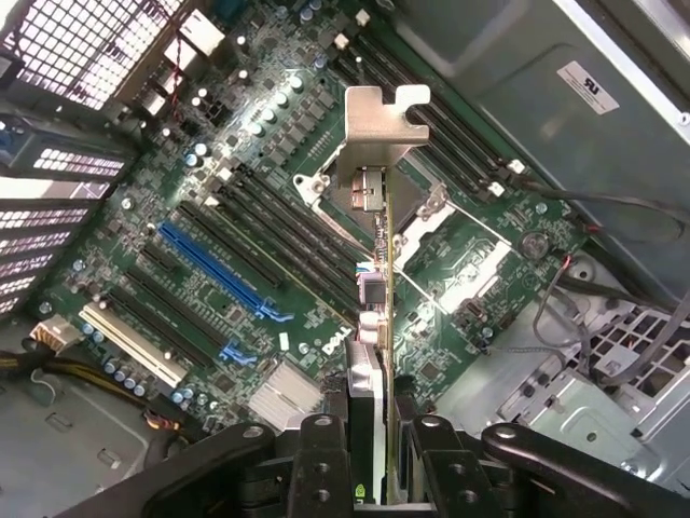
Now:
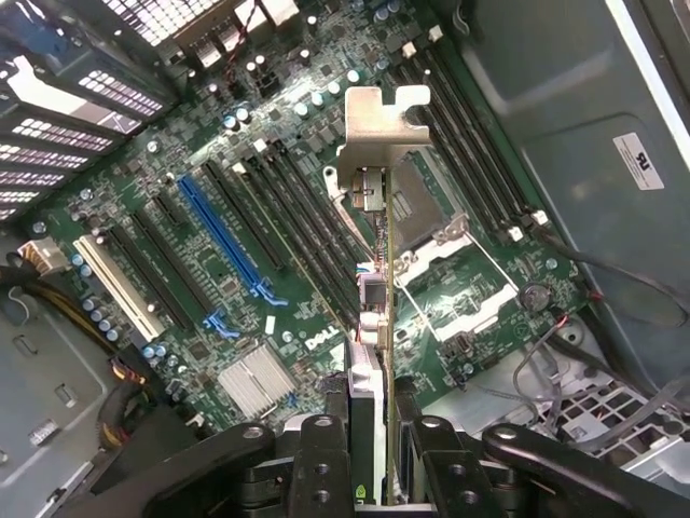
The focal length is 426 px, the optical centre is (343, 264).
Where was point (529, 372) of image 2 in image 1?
[550, 320]
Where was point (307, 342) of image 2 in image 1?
[324, 348]
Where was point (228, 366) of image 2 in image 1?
[255, 391]
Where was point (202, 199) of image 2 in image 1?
[186, 239]
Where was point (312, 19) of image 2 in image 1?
[241, 40]
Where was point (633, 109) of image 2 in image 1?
[564, 38]
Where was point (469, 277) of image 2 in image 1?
[463, 244]
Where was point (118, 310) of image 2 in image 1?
[138, 365]
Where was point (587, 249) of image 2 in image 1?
[571, 186]
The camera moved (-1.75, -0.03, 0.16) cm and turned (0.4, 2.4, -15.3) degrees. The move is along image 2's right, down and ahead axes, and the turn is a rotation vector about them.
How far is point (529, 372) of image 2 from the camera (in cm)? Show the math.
In image 1: (550, 320)
Lens distortion: small
Corrected for the turn = (550, 320) rotated by (-0.4, -2.4, 15.3) degrees = (507, 371)
Parallax in x = 507 − 529 = -22 px
Pixels from centre = 507 − 343 = 164 px
Depth = (focal length × move right − pixels from centre × move ahead) / parallax = (426 × (-1.75) − 164 × 0.16) / (-22) = (-745.5 − 26.24) / (-22) = -771.74 / (-22) = 35.1 cm
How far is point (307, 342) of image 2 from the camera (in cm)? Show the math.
In image 1: (324, 348)
Lens distortion: small
Corrected for the turn = (324, 348) rotated by (-0.4, -2.4, 15.3) degrees = (284, 341)
Parallax in x = 284 − 307 = -23 px
Pixels from centre = 284 − 343 = -59 px
Depth = (focal length × move right − pixels from centre × move ahead) / parallax = (426 × (-1.75) − (-59) × 0.16) / (-23) = (-745.5 − (-9.44)) / (-23) = -736.06 / (-23) = 32.0 cm
